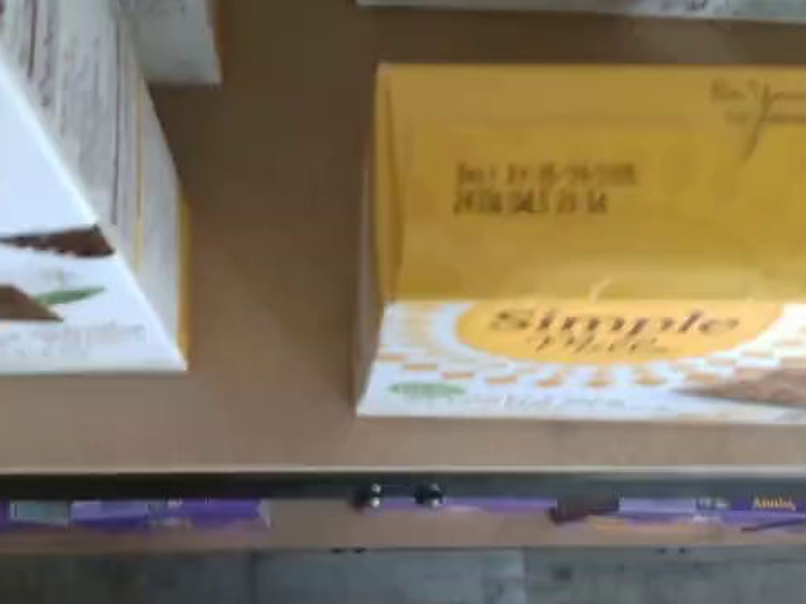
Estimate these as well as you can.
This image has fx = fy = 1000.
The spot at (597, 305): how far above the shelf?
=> 12.7 centimeters
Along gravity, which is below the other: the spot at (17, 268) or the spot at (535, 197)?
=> The spot at (17, 268)
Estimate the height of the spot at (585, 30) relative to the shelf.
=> 0.0 centimeters
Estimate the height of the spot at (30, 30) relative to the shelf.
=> 17.5 centimeters
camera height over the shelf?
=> 29.7 centimeters
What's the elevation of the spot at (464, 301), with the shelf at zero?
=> 13.1 centimeters
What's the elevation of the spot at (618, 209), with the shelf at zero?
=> 13.3 centimeters
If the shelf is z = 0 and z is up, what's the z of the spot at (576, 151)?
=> 13.4 centimeters
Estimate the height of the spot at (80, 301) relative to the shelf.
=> 8.3 centimeters
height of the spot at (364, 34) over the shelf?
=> 0.0 centimeters
